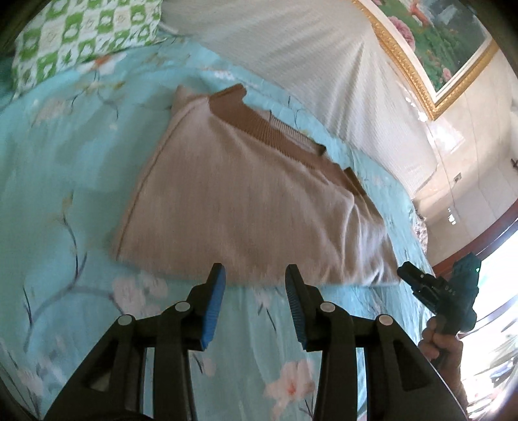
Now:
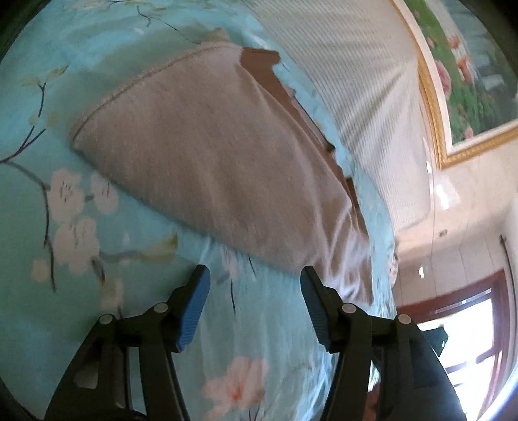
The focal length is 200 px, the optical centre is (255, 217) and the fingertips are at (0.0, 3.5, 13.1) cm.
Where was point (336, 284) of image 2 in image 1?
[355, 280]
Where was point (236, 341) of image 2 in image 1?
[281, 351]
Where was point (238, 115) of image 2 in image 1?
[229, 177]
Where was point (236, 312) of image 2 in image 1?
[277, 330]
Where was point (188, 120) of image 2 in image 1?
[193, 203]
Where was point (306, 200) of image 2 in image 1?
[308, 225]
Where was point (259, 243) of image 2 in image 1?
[278, 276]
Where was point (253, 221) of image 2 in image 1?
[269, 263]
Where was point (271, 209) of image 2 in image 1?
[279, 245]
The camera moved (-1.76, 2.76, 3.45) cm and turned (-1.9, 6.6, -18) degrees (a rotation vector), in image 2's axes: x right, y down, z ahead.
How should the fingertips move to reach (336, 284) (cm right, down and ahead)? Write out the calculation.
Same point in image 1: (355, 280)
Lens distortion: too large to triangulate
Estimated depth ~ 22.7 cm
Right of the camera ~ 10.2 cm
Down from the camera ~ 8.5 cm
Offset = (right, down, depth) - fingertips = (10.2, 8.5, 22.7) - (0.0, 3.5, 13.1) = (10.2, 5.0, 9.6) cm
Between the fingers? no
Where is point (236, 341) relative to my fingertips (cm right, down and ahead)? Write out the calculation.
Same point in image 1: (281, 351)
Lens distortion: large, but it mostly cancels out here
Without the rotation = (281, 351) rotated by (1.9, -6.6, 18) degrees = (217, 340)
Shift in x = 217 - 236 = -19 px
Pixels from centre = 217 - 255 = -38 px
Depth = (focal length * move right - pixels from centre * move ahead) / shift = (200 * (-1.76) - (-38) * 3.45) / (-19) = (-352 - (-131.1)) / (-19) = -220.9 / (-19) = 11.6 cm
Right of the camera ~ -1.3 cm
Down from the camera ~ 8.4 cm
Offset = (right, down, depth) - fingertips = (-1.3, 8.4, 11.6) - (0.0, 3.5, 13.1) = (-1.3, 4.9, -1.5) cm
Between the fingers? no
